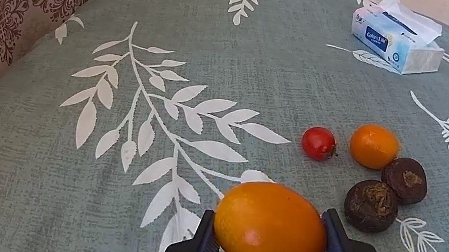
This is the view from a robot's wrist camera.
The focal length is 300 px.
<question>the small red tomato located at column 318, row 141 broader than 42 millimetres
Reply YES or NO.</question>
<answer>NO</answer>
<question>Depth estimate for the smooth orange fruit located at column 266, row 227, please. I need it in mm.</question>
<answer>That's 100 millimetres.</answer>
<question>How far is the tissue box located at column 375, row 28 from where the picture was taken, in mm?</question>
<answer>400 millimetres or so.</answer>
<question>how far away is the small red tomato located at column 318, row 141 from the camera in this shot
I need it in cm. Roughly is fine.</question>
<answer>Its depth is about 24 centimetres.</answer>
